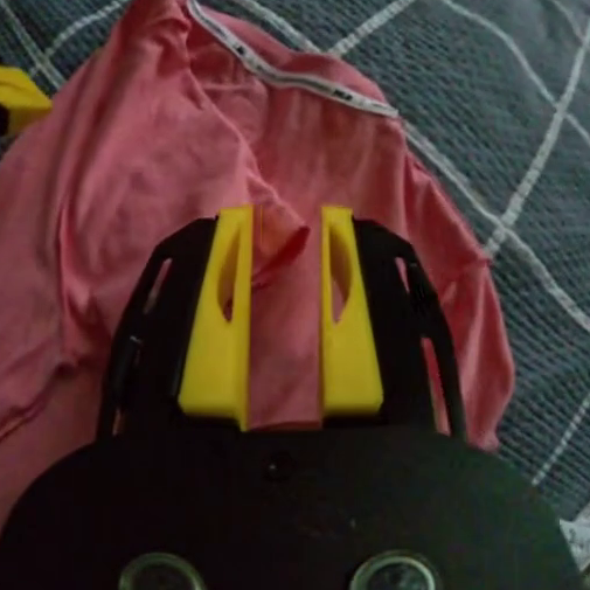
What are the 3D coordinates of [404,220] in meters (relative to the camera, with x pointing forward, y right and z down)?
(0.196, 0.070, -0.045)

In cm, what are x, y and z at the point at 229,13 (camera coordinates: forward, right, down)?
(19.6, -5.6, -22.4)

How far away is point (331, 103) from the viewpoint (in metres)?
0.19

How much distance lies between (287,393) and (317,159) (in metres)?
0.15

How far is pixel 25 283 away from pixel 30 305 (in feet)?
0.05

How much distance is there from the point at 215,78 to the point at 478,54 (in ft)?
0.79

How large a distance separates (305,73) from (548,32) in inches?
12.87

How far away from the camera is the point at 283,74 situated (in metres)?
0.19

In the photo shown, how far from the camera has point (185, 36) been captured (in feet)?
0.60

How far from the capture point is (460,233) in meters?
0.20

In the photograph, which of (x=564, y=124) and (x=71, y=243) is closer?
(x=71, y=243)

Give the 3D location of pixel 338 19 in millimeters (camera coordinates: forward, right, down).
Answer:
(206, 37, -226)

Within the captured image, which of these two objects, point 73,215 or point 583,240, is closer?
point 73,215

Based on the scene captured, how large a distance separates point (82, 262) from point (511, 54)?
413 mm

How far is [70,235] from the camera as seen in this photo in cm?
17.8

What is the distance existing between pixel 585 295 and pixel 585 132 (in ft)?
0.56

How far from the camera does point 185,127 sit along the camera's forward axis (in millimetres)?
187

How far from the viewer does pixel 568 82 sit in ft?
0.75

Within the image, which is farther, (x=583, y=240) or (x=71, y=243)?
(x=583, y=240)

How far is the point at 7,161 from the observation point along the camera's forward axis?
17.1 cm

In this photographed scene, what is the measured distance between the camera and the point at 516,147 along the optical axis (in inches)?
8.79
